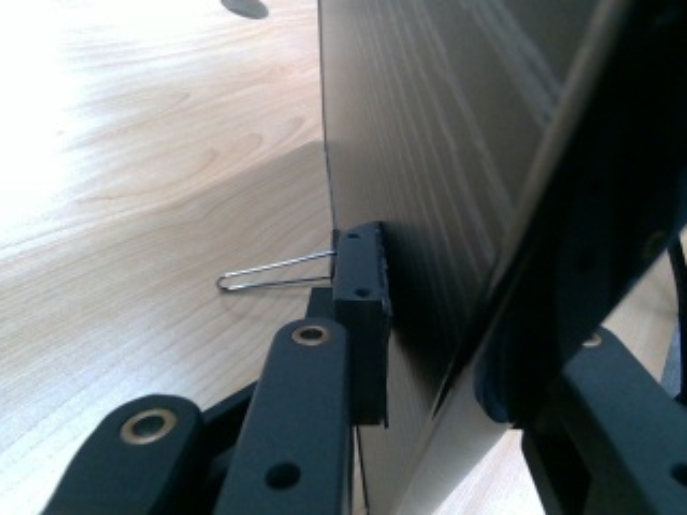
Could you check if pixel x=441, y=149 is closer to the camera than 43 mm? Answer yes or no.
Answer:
no
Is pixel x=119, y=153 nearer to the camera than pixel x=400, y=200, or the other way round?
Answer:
pixel x=400, y=200
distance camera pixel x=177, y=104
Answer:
357 mm
